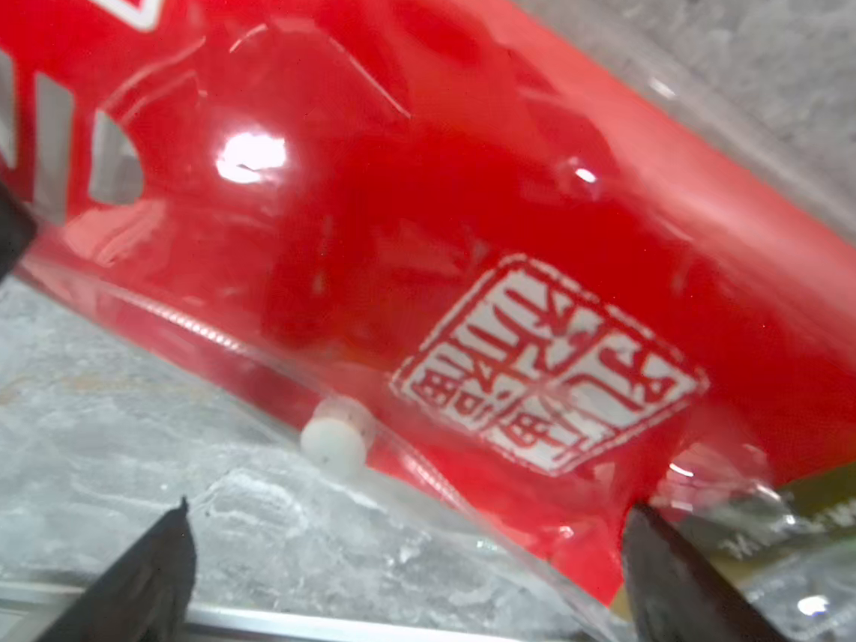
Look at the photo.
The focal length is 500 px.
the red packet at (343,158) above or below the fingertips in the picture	above
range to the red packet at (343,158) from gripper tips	6.7 centimeters
